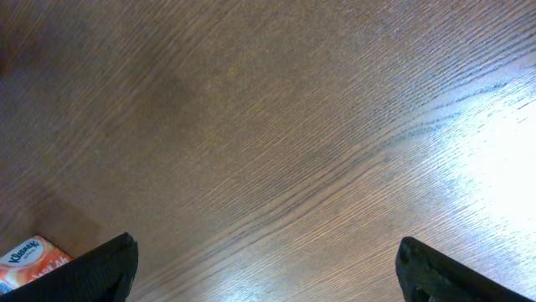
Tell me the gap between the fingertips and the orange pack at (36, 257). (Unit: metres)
Approximately 0.30 m.
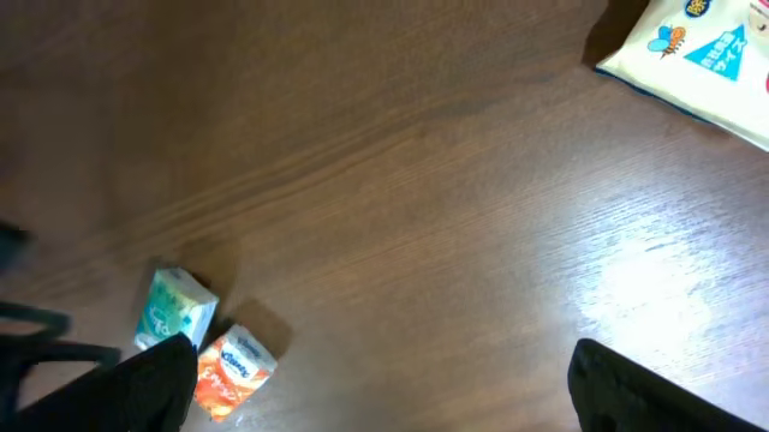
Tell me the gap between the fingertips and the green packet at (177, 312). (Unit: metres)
Approximately 0.26 m.
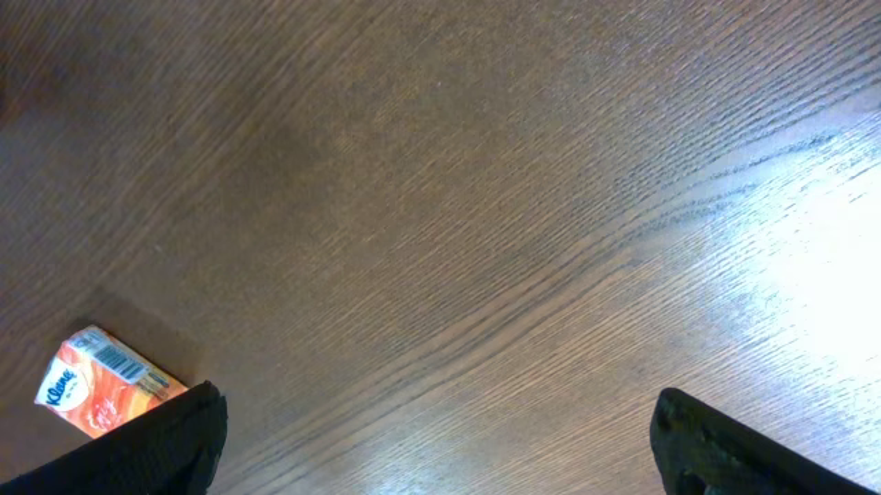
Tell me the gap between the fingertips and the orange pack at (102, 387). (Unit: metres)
Approximately 0.27 m.
